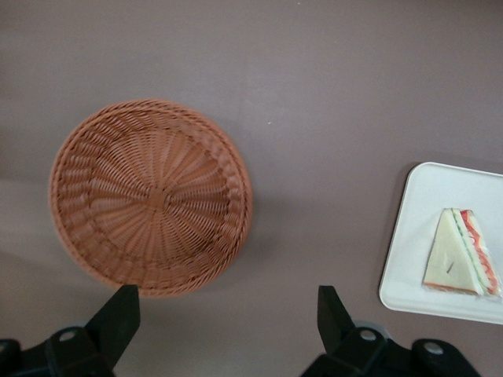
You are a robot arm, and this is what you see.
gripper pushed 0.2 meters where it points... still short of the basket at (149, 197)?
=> Yes.
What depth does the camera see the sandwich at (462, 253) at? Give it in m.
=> 0.464 meters.
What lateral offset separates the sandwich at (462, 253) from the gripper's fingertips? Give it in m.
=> 0.334 meters right.
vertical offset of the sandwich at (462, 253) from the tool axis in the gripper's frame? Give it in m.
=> 0.090 meters down.
